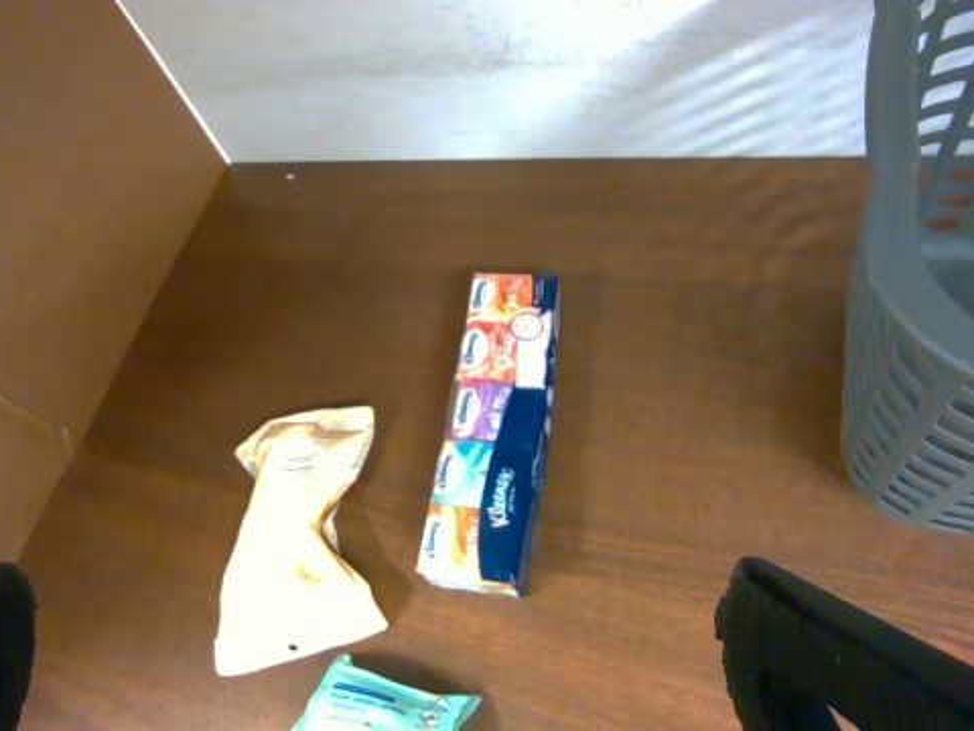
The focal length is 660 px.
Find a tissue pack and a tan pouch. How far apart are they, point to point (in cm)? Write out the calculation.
Tissue pack: pixel (490, 476), depth: about 49.2 cm
Tan pouch: pixel (301, 610), depth: about 52.2 cm
Gap across the image: about 18.3 cm
Depth gap = 52.2 - 49.2 = 3.0 cm
Distance = sqrt(gap across the image^2 + depth gap^2) = sqrt(18.3^2 + 3.0^2) = 18.5 cm
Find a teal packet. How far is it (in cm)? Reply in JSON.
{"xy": [358, 699], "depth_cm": 46.2}
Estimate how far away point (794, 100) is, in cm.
56.5
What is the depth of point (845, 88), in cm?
54.3
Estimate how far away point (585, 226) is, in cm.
64.6
